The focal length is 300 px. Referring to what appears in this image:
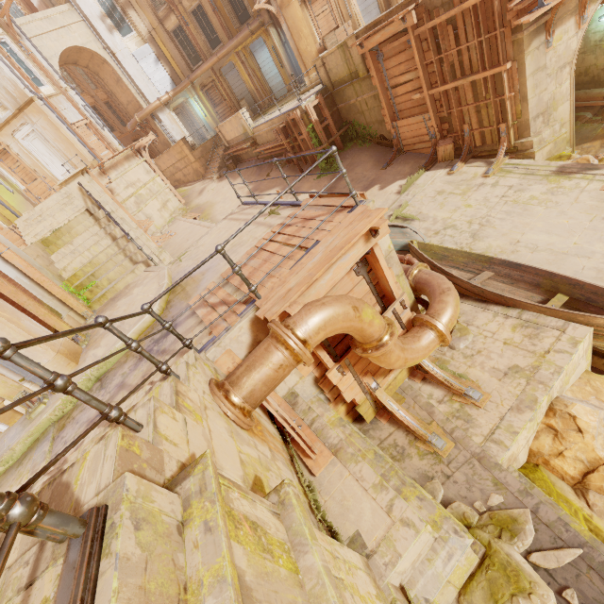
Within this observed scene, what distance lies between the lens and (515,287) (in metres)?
7.32

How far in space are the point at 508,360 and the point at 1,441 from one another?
883 cm

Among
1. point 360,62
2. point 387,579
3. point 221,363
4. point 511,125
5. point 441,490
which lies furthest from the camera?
point 360,62

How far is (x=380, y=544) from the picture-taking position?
3018 millimetres

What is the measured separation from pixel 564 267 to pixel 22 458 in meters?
11.4

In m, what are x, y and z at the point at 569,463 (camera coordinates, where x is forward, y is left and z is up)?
(4.71, -4.18, -2.53)

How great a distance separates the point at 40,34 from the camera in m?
19.9

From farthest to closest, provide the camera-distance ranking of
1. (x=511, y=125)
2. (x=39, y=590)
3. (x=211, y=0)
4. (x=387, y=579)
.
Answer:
(x=211, y=0) > (x=511, y=125) > (x=387, y=579) > (x=39, y=590)

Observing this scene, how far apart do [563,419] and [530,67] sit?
1008cm

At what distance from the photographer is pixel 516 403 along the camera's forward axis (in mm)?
4816

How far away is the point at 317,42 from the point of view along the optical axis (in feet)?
56.5

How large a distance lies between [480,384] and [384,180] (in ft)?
32.9

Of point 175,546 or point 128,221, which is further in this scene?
point 128,221

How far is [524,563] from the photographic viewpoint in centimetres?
352

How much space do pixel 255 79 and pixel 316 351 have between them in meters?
27.0

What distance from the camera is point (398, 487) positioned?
369 cm

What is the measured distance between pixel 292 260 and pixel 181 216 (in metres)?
19.5

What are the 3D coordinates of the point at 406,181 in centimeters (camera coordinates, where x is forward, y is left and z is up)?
(1222, -422, 487)

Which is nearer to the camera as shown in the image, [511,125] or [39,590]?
[39,590]

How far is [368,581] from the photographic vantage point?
2611 mm

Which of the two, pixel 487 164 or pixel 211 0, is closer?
pixel 487 164

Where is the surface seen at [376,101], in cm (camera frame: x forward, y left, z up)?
(1332, -327, 885)

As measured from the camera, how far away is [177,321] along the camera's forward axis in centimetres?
534
